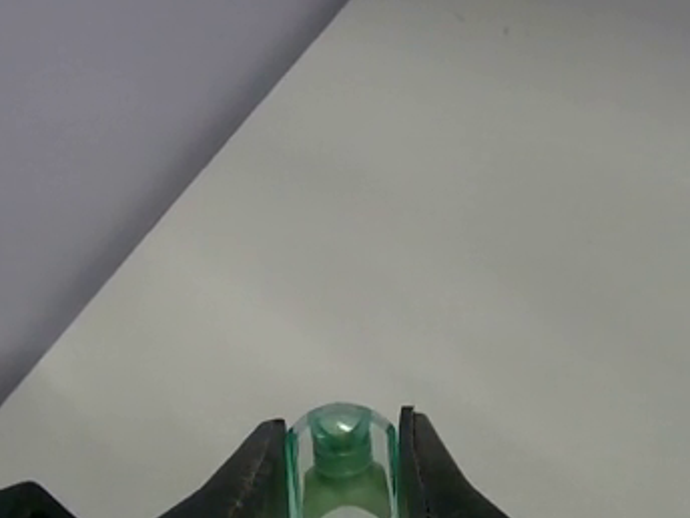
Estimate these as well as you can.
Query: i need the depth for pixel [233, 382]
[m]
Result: About 0.570 m from the camera.
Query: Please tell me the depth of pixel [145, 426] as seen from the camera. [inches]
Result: Estimated at 22.9 in.
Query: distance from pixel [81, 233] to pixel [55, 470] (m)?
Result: I get 0.210 m.
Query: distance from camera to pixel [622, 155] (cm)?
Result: 53.8 cm from the camera.
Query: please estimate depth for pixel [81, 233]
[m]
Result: Around 0.700 m.
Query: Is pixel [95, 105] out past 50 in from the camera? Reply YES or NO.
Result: NO
